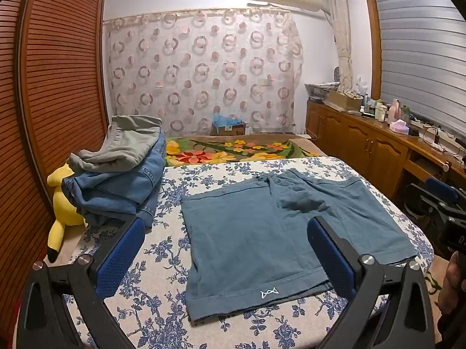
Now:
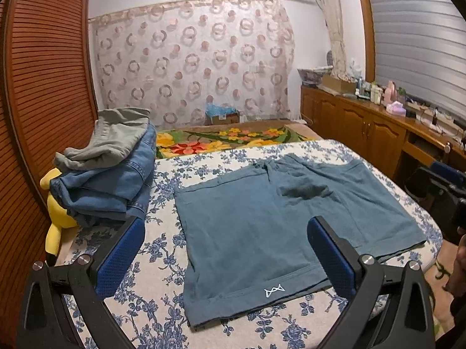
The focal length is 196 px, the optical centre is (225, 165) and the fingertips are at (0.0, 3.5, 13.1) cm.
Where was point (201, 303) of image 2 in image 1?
[202, 300]
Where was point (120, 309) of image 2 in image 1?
[125, 303]
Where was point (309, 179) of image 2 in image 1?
[308, 194]
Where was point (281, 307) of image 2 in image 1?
[274, 308]
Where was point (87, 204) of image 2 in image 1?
[99, 204]
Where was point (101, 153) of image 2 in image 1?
[115, 158]
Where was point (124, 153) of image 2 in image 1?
[138, 159]
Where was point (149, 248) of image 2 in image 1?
[155, 249]
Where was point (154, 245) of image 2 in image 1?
[160, 246]
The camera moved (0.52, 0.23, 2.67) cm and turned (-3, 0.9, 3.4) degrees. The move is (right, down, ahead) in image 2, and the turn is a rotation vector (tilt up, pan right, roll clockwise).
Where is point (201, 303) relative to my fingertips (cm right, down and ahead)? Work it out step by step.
Match in image 1: (202, 300)
Lens distortion: large, but it mostly cancels out here
Corrected for the turn = (202, 300) rotated by (3, -0.9, -3.4) degrees = (207, 287)
Parallax in y = 287 - 303 = -16 px
Pixels from centre = 287 - 165 = 122 px
Depth = (focal length × move down - pixels from centre × move ahead) / parallax = (196 × 0.23 - 122 × 2.67) / (-16) = (45.08 - 325.74) / (-16) = -280.66 / (-16) = 17.5 cm
Right of the camera ≈ -2.6 cm
Down from the camera ≈ 15.1 cm
Offset = (right, down, depth) - fingertips = (-2.6, 15.1, 17.5) - (0.0, 3.5, 13.1) = (-2.6, 11.6, 4.4) cm
Would closing now pinch that exact spot? no
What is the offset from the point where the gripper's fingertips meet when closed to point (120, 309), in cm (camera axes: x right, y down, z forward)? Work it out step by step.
Match in image 1: (125, 303)
Lens distortion: too large to triangulate
Estimated depth ≈ 16.7 cm
Right of the camera ≈ -13.1 cm
Down from the camera ≈ 18.0 cm
Offset = (right, down, depth) - fingertips = (-13.1, 18.0, 16.7) - (0.0, 3.5, 13.1) = (-13.1, 14.5, 3.6) cm
Would closing now pinch that exact spot? no
